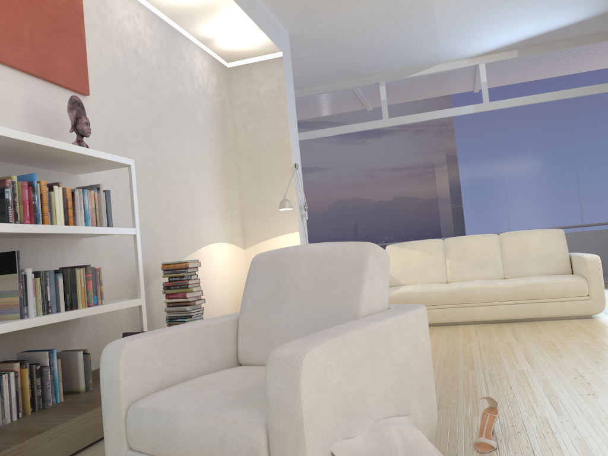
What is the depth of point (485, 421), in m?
2.084
